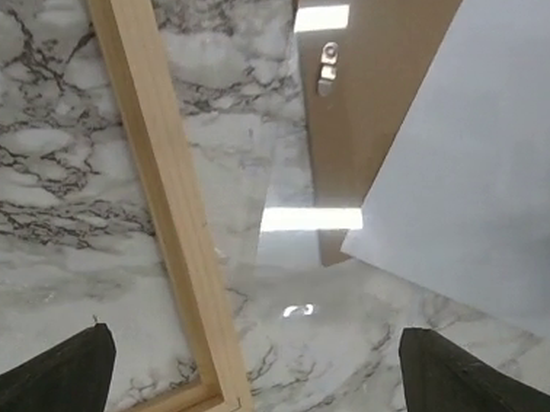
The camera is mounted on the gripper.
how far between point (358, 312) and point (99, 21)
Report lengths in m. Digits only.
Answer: 0.20
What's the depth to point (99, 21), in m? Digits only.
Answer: 0.23
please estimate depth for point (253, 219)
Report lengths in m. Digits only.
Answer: 0.28
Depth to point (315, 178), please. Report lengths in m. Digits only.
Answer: 0.29
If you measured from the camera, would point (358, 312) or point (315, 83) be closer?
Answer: point (315, 83)
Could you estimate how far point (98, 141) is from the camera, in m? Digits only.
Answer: 0.24
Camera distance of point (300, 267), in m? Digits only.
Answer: 0.30
